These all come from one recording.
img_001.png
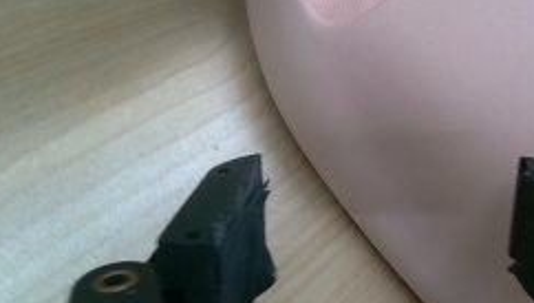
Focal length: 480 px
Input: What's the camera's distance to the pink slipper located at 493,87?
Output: 4.4 in
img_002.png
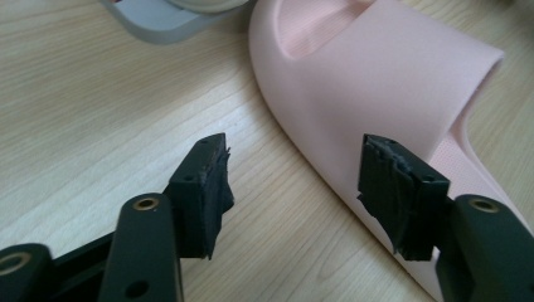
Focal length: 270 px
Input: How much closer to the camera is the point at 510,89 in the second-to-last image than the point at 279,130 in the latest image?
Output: 2.6 in
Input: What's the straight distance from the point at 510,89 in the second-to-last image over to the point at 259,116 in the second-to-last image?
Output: 3.2 in
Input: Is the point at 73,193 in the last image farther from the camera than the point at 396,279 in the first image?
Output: no
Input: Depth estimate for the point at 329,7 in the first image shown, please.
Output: 6.3 in
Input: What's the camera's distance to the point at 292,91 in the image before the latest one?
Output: 5.8 in
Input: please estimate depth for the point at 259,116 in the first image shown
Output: 6.4 in
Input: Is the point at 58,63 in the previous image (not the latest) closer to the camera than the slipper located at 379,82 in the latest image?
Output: no
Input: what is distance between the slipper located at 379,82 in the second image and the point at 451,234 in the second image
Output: 3.2 in
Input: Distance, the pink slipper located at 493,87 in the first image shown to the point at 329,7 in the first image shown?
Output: 2.6 in
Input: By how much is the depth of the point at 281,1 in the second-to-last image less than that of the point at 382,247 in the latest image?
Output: 1.1 in
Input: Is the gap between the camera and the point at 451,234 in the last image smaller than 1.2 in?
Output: no
